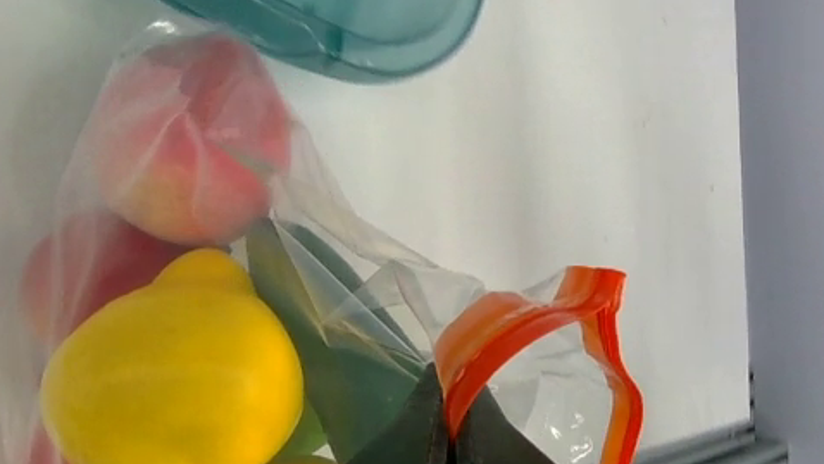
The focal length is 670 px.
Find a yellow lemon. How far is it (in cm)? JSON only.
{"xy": [174, 388], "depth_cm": 20.1}
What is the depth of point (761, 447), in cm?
75.2
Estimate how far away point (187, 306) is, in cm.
21.5
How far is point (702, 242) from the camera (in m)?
0.676
